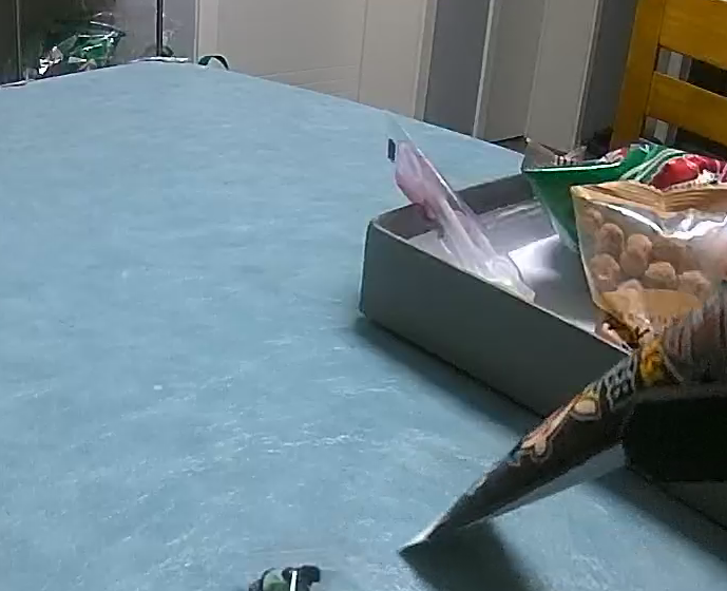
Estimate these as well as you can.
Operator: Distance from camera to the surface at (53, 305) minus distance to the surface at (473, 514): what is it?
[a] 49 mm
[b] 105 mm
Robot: b
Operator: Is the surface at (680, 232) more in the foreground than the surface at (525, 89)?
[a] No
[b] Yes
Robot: b
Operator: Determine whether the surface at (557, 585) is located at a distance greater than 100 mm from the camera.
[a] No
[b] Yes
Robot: b
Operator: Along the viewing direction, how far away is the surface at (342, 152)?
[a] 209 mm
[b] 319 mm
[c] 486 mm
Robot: c
